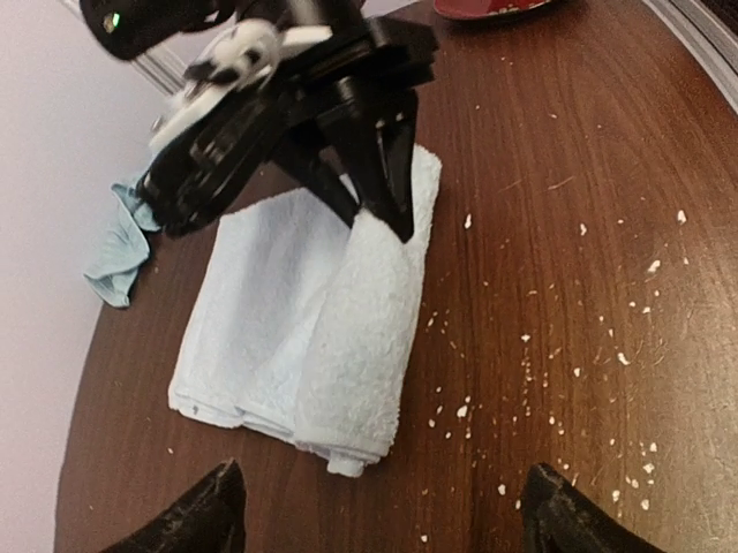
(1) The spot at 351,121 closer than the spot at 674,74? Write 1 for yes and 0 for no.
Solution: 1
(2) At what distance from the camera does the spot at 516,504 appear in inches?
Solution: 5.4
(3) I'm trying to figure out if the spot at 358,242 or the spot at 454,67 is closer to the camera. Which?
Solution: spot at 358,242
(4) Is the spot at 474,74 at a shallower depth than the spot at 405,158? Write 1 for yes and 0 for no.
Solution: 0
(5) Taking depth into account, what's the distance between the spot at 516,504 and the spot at 454,67 in inches?
Solution: 12.3
